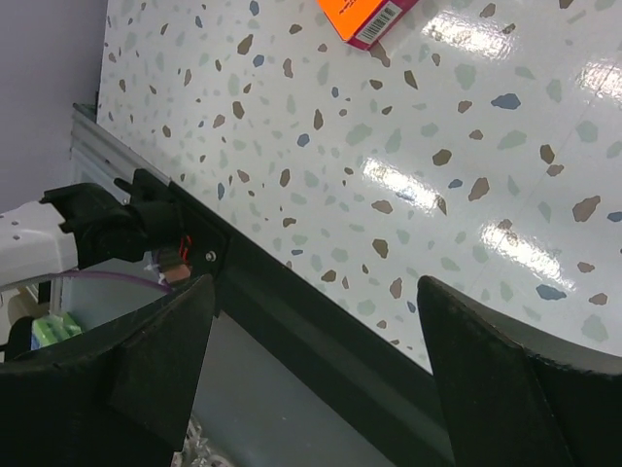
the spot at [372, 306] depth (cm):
37.6
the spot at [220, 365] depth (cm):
52.2
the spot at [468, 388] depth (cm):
10.1
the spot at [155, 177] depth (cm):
52.8
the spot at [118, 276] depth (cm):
62.6
